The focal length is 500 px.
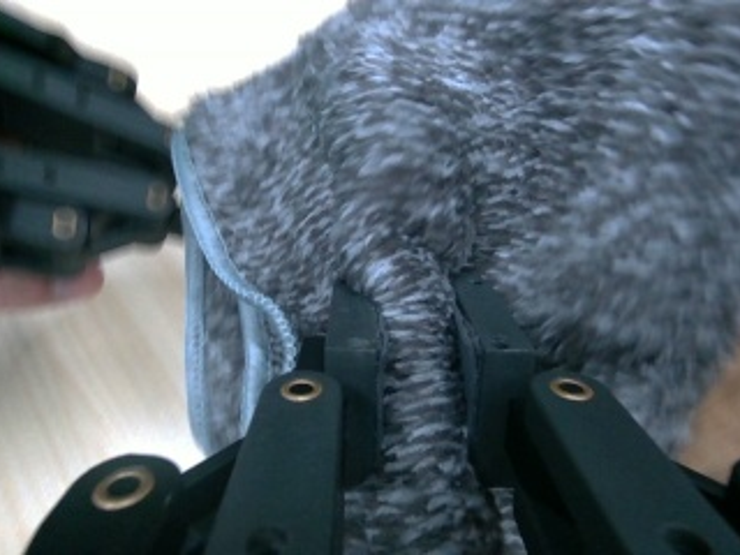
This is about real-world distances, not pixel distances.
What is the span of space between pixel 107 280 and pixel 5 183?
0.421 ft

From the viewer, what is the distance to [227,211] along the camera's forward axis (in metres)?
0.119

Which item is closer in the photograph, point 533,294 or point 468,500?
point 468,500

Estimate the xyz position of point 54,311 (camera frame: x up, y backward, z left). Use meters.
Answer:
(-0.015, -0.224, 0.142)

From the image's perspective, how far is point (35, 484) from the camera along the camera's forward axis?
0.196 metres

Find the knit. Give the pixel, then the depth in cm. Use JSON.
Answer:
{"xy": [419, 336], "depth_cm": 9.1}

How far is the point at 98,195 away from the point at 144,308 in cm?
11.2

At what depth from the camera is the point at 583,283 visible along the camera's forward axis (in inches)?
4.56

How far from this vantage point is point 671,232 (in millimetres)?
116

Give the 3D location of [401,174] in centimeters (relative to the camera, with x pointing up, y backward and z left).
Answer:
(2.1, -10.1, -0.6)

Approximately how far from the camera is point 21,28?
0.128 metres

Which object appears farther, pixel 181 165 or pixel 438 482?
pixel 181 165

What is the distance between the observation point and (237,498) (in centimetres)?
5.3

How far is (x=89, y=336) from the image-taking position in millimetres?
219

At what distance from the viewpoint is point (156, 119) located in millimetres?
142

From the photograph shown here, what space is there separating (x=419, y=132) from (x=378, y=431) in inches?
2.40

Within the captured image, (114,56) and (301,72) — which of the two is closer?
(301,72)
